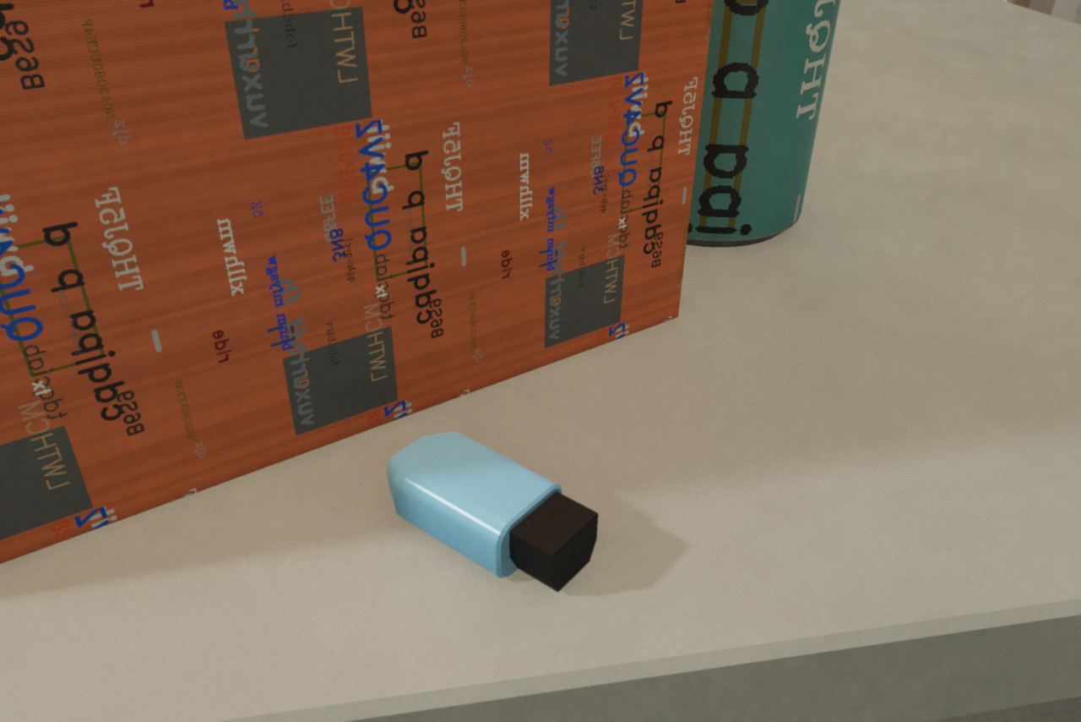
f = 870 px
Prompt: Range to the plug seen at <491, 509>? Answer in a sentence.
Response: The plug seen at <491, 509> lies at roughly 16.1 cm from the camera.

Prompt: Say the depth of the spot at pixel <346, 703>. Answer in a sentence.
Response: The spot at pixel <346, 703> appears at a camera distance of 14.2 cm.

Prompt: Please compare the spot at pixel <8, 159> and the spot at pixel <280, 363> and say which is nearer to the camera. Answer in a sentence.
Response: The spot at pixel <8, 159> and the spot at pixel <280, 363> differ in depth, and the closer of them is the spot at pixel <8, 159>.

Prompt: Based on this photo, what's the distance between the spot at pixel <298, 339> and the plug seen at <491, 509>? Answer in a sentence.
Response: As the crow flies, the spot at pixel <298, 339> to the plug seen at <491, 509> is 5.5 cm.

